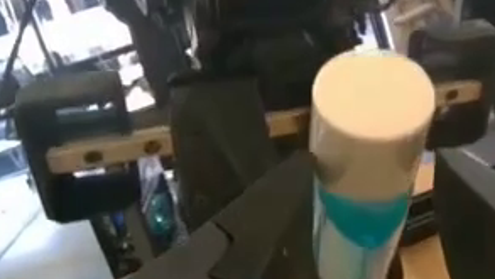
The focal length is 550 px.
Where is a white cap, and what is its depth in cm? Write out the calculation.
Position in the image: (372, 92)
Edge pixels: (367, 200), (377, 50)
Apparent span = sqrt((377 - 367)^2 + (200 - 50)^2) = 150 px
Physical span ≈ 2.9 cm
Depth = focal length * physical span / apparent span = 550 * 2.9 / 150 = 10.6 cm
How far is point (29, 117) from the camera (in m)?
0.18
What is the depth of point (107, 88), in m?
0.19
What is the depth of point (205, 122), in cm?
18.0
